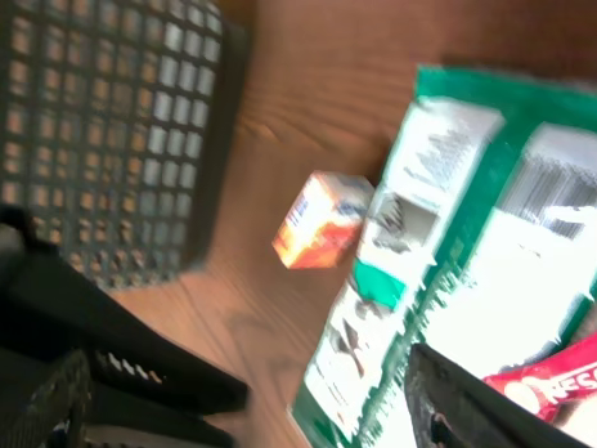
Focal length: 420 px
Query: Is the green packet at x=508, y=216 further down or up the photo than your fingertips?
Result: The green packet at x=508, y=216 is further up in the photo.
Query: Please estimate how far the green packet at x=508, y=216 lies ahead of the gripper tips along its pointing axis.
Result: 124 mm along the approach axis.
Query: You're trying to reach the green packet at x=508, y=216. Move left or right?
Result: Hmm, right.
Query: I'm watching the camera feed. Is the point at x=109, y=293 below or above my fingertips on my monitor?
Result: In the photo, the point at x=109, y=293 is above the fingertips.
